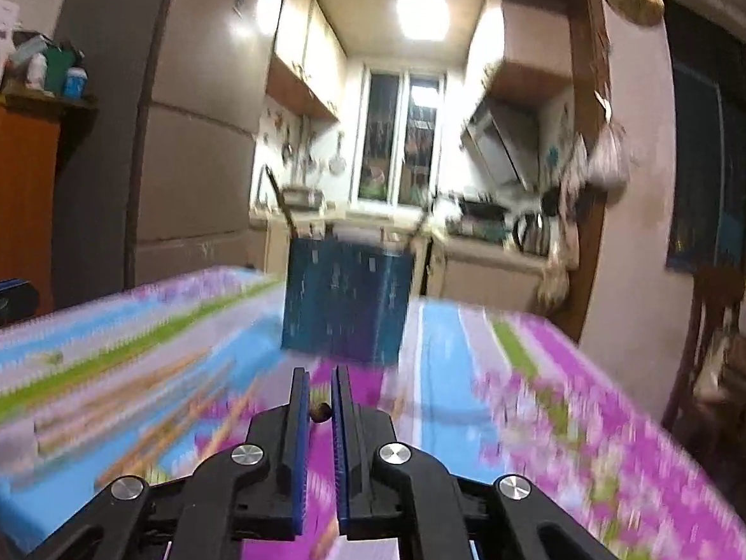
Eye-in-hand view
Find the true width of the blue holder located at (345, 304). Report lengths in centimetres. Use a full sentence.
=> The breadth of the blue holder located at (345, 304) is about 14.1 centimetres.
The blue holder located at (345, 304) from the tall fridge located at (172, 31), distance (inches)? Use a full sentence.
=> The straight-line distance between the blue holder located at (345, 304) and the tall fridge located at (172, 31) is 32.9 inches.
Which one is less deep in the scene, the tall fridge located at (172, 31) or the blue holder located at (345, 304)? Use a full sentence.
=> Out of the tall fridge located at (172, 31) and the blue holder located at (345, 304), closest to the camera is the blue holder.
